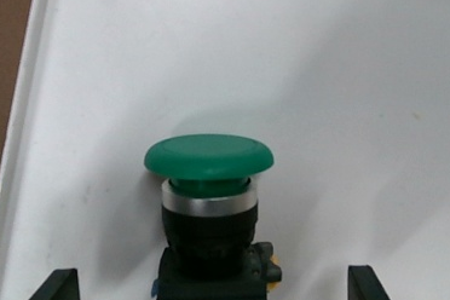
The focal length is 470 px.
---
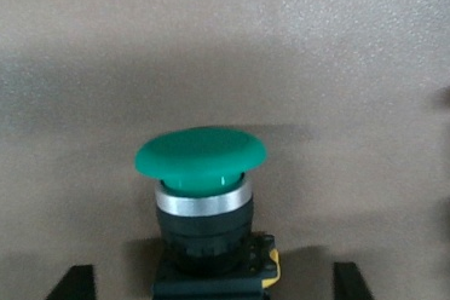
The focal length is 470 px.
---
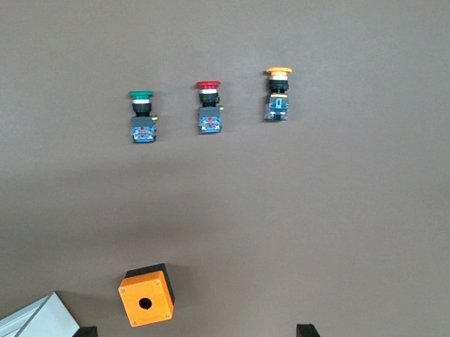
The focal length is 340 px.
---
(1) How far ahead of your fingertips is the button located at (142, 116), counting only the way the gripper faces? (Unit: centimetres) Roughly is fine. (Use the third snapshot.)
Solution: 37 centimetres.
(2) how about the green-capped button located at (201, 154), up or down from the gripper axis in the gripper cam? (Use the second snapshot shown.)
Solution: Up.
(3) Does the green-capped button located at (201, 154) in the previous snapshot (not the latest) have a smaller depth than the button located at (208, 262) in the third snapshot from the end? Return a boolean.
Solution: True
